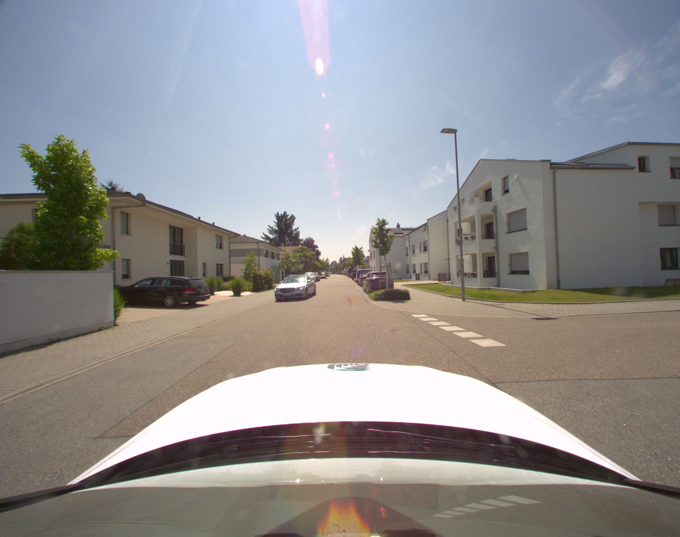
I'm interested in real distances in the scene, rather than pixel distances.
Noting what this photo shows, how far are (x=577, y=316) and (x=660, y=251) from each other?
56.2 feet

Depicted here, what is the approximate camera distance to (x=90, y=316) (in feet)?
24.0

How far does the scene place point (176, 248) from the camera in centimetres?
2115

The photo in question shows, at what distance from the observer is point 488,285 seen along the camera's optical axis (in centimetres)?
1899

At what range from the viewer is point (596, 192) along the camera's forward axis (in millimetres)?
15508

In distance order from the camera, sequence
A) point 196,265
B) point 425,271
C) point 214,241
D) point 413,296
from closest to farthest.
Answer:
point 413,296 < point 196,265 < point 214,241 < point 425,271

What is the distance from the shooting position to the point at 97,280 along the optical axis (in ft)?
24.9

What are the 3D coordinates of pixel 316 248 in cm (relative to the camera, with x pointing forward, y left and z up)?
(7961, 896, 581)

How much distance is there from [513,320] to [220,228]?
2384 centimetres

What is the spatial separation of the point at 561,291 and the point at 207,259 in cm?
2621

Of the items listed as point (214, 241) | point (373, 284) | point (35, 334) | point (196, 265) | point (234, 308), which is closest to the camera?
point (35, 334)

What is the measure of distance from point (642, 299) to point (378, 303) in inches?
404

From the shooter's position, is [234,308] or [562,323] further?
[234,308]

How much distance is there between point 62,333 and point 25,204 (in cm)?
1364

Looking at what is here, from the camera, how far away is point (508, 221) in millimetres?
18176

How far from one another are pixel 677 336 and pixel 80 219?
1473 centimetres

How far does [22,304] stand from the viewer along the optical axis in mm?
5757

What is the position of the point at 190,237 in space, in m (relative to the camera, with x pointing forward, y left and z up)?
(21.55, 13.09, 2.44)

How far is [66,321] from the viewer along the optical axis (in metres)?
6.67

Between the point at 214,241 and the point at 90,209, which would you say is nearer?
the point at 90,209

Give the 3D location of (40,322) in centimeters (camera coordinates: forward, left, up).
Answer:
(610, 730, -130)

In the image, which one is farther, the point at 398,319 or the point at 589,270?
the point at 589,270

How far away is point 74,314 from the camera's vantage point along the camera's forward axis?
6.88 meters
